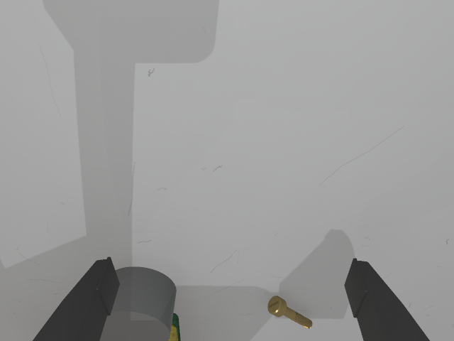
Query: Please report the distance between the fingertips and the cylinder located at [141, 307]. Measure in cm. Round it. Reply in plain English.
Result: The gap between the jaw tips and the cylinder located at [141, 307] is about 5 cm.
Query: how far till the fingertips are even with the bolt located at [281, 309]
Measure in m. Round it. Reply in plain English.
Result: Measured along the approach axis, the fingertips are short of the bolt located at [281, 309] by 0.01 m.
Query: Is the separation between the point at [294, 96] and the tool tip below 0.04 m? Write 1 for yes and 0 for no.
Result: 0
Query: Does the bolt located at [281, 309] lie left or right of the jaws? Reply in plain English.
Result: For alignment with the bolt located at [281, 309], the direction of travel is right.
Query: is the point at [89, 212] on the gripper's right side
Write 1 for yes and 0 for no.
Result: 0
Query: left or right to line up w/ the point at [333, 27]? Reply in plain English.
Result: Aligning the TCP with the point at [333, 27] requires a shift to the right.
